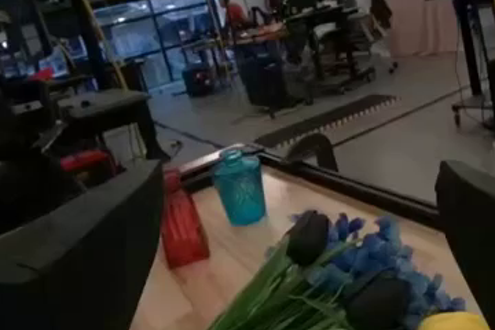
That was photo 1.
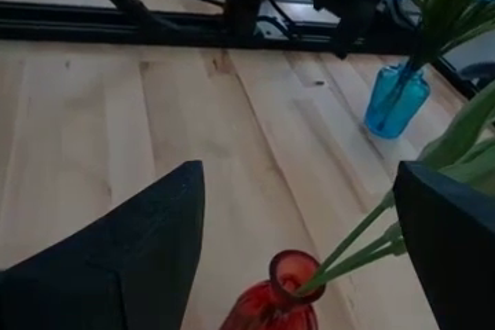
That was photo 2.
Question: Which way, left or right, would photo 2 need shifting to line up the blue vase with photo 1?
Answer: left

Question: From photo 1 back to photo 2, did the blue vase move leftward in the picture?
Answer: no

